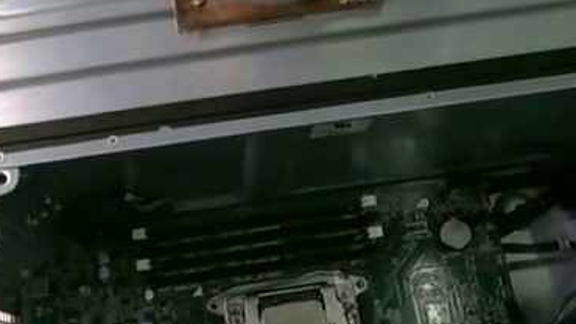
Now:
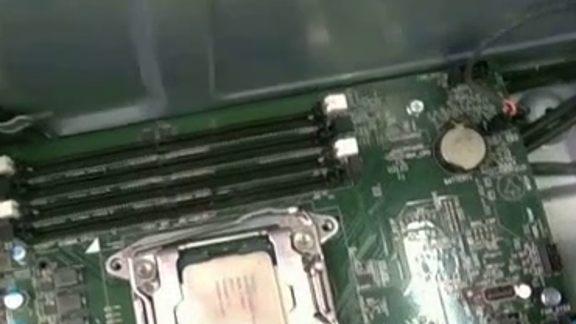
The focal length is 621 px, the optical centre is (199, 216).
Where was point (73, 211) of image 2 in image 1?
[185, 266]
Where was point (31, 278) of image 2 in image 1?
[155, 311]
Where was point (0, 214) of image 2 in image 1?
[140, 268]
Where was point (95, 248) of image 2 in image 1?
[199, 293]
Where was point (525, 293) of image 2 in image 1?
out of view
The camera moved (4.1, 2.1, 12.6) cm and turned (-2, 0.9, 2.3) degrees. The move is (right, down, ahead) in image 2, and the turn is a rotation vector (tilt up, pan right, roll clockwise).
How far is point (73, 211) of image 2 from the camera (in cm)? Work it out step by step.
Match in image 1: (185, 266)
Lens distortion: small
Corrected for the turn = (185, 266) rotated by (2, -0.9, -2.3) degrees = (177, 245)
Disparity in x = 177 - 73 = 104 px
Pixels from centre = 177 - 199 = -22 px
Depth = (focal length × move right - pixels from centre × move ahead) / disparity = (621 × 4.1 - (-22) × 12.6) / 104 = (2546.1 - (-277.2)) / 104 = 2823.3 / 104 = 27.1 cm
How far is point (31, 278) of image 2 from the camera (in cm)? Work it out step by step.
Match in image 1: (155, 311)
Lens distortion: small
Corrected for the turn = (155, 311) rotated by (2, -0.9, -2.3) degrees = (149, 291)
Disparity in x = 149 - 31 = 118 px
Pixels from centre = 149 - 199 = -50 px
Depth = (focal length × move right - pixels from centre × move ahead) / disparity = (621 × 4.1 - (-50) × 12.6) / 118 = (2546.1 - (-630)) / 118 = 3176.1 / 118 = 26.9 cm
